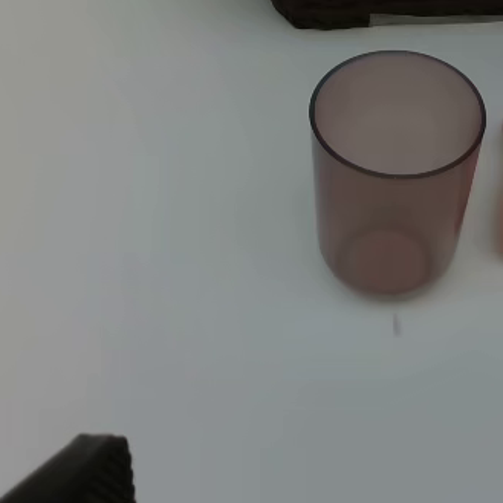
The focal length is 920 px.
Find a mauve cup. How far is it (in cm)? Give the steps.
Location: (396, 116)
Opposite edges: (398, 52), (398, 294)
Span in the image = 294 - 52 = 242 px
Actual span ≈ 10.6 cm
Distance = focal length · actual span / span in the image = 920 · 10.6 / 242 = 40.3 cm
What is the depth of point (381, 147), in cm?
37.1
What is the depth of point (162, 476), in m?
0.366
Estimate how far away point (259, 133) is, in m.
0.479
